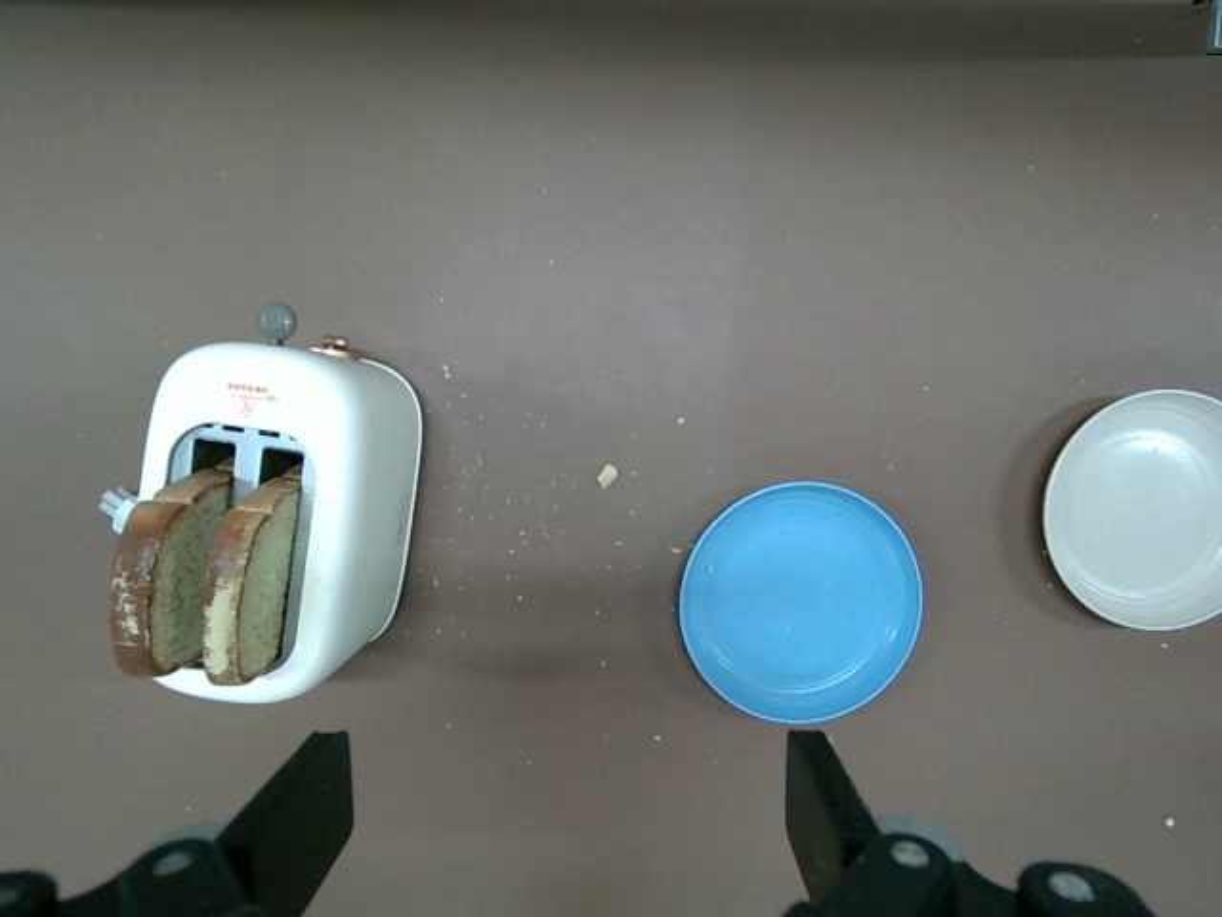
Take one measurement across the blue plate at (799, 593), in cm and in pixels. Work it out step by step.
Actual size: about 19.7 cm
Edges: (680, 602), (921, 602)
Apparent size = 921 - 680 = 241 px
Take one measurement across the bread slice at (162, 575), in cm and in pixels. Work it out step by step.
Actual size: about 10.7 cm
Edges: (143, 675), (182, 480)
Apparent size = sqrt((182 - 143)^2 + (675 - 480)^2) = 199 px
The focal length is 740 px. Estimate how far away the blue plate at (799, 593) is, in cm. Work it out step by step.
Depth = focal length * actual size / apparent size = 740 * 19.7 / 241 = 60.5 cm
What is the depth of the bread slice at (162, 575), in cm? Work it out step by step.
Depth = focal length * actual size / apparent size = 740 * 10.7 / 199 = 39.8 cm
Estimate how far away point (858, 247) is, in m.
0.600
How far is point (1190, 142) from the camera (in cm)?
60.0
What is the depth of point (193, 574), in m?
0.423
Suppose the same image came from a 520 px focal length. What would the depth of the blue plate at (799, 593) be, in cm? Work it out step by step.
Depth = focal length * actual size / apparent size = 520 * 19.7 / 241 = 42.5 cm
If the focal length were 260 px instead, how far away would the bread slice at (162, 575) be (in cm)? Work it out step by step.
Depth = focal length * actual size / apparent size = 260 * 10.7 / 199 = 14.0 cm
